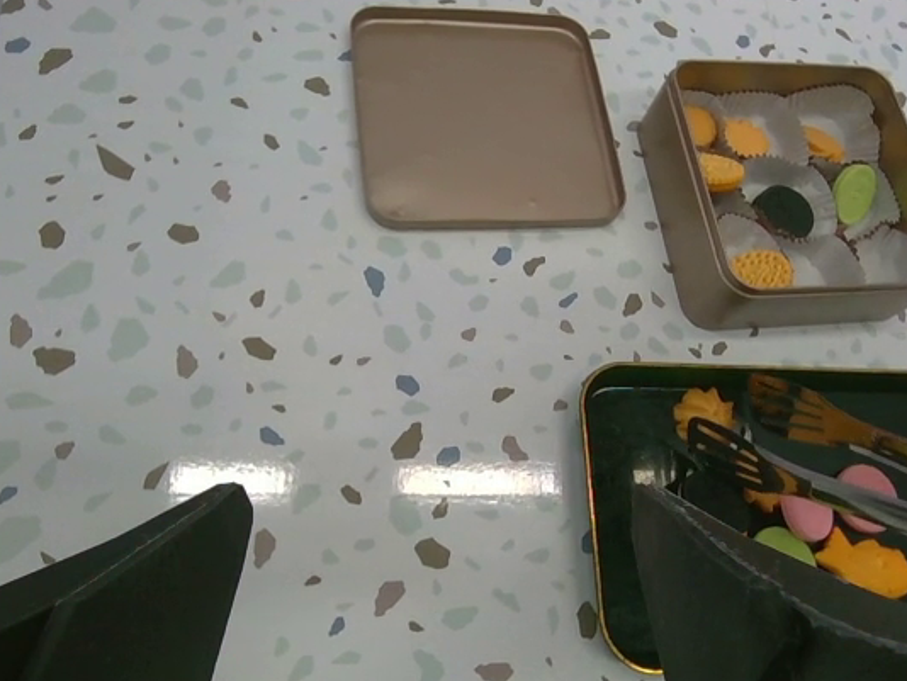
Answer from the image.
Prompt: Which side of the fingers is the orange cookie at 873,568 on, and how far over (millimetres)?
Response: right: 255 mm

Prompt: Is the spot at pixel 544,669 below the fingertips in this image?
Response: yes

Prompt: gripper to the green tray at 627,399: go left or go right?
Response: right

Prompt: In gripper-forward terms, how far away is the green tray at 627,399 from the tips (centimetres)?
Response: 19.9 cm

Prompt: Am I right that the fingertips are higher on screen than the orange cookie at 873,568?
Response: yes

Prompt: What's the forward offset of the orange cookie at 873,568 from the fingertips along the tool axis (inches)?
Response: 4.1 in

